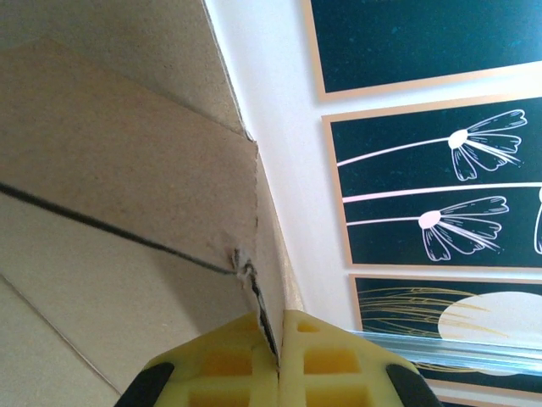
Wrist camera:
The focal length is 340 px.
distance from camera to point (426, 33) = 37 cm
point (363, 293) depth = 71 cm
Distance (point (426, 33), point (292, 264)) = 47 cm
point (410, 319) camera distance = 73 cm
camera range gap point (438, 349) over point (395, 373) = 69 cm
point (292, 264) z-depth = 70 cm
